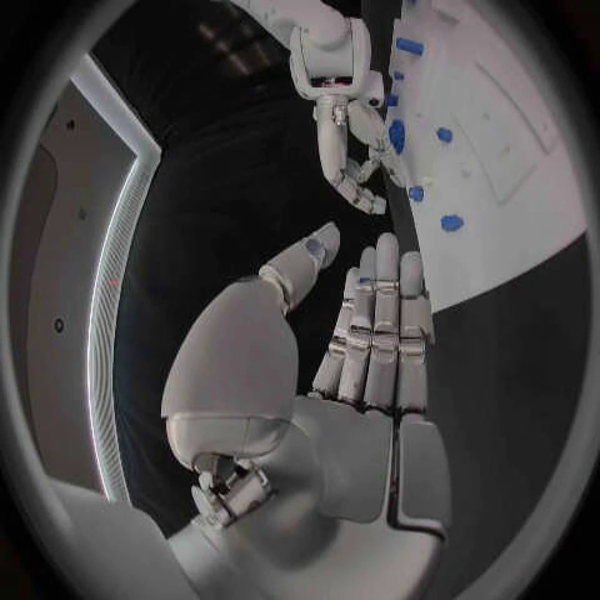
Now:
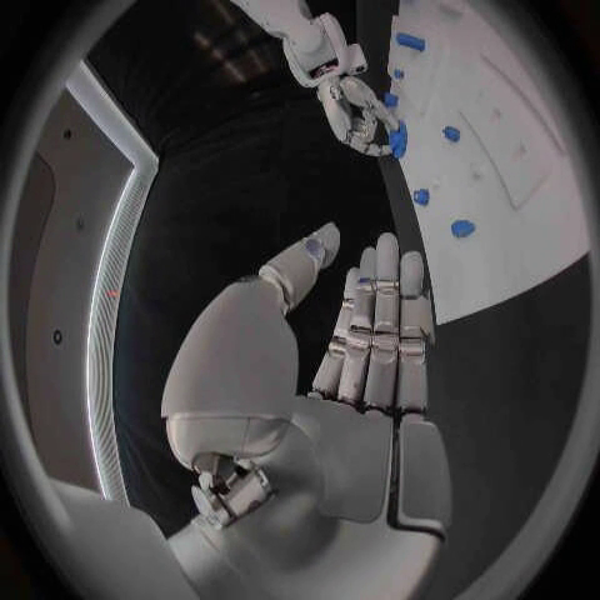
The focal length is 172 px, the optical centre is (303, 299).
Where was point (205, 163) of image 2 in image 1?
[208, 155]
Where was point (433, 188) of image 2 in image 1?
[426, 185]
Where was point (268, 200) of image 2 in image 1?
[269, 193]
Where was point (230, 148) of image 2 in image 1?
[233, 141]
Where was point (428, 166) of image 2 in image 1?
[422, 165]
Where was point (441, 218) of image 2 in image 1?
[434, 213]
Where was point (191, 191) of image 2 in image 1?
[194, 183]
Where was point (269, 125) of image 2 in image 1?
[272, 119]
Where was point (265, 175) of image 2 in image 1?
[267, 169]
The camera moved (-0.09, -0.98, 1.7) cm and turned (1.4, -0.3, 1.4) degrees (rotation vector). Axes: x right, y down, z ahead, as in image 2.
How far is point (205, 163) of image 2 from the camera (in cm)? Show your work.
Same point in image 1: (208, 155)
Lens distortion: too large to triangulate
Estimated depth ≈ 94.9 cm
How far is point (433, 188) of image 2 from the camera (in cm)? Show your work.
Same point in image 1: (426, 185)
Lens distortion: too large to triangulate
Estimated depth ≈ 18.0 cm
